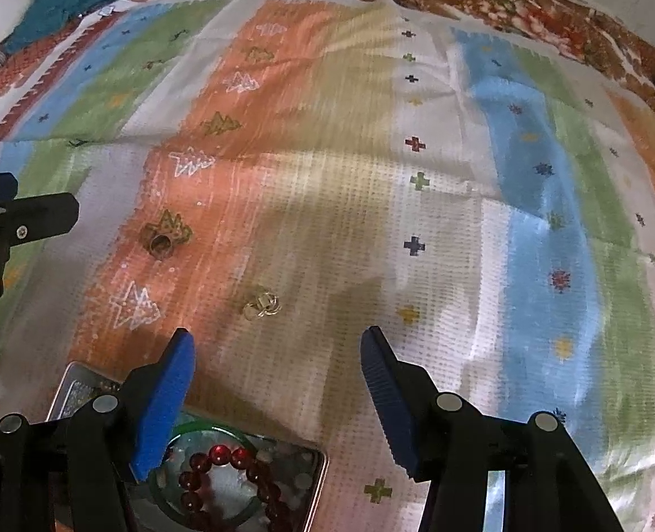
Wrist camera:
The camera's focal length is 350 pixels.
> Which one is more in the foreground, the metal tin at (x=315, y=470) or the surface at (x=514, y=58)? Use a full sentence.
Comparing the metal tin at (x=315, y=470) with the surface at (x=514, y=58), the nearer to the camera is the metal tin at (x=315, y=470).
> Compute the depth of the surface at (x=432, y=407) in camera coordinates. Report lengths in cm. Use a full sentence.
The range from the camera to the surface at (x=432, y=407) is 8.1 cm.
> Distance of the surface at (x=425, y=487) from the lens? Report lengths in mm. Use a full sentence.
The distance from the camera to the surface at (x=425, y=487) is 171 mm.
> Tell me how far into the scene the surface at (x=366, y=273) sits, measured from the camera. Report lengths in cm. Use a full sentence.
The camera is separated from the surface at (x=366, y=273) by 24.6 cm.
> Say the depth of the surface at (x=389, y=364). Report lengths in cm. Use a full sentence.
The z-distance from the camera to the surface at (x=389, y=364) is 10.1 cm.
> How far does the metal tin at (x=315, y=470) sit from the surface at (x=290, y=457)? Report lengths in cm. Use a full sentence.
The Euclidean distance from the surface at (x=290, y=457) to the metal tin at (x=315, y=470) measures 4.9 cm.
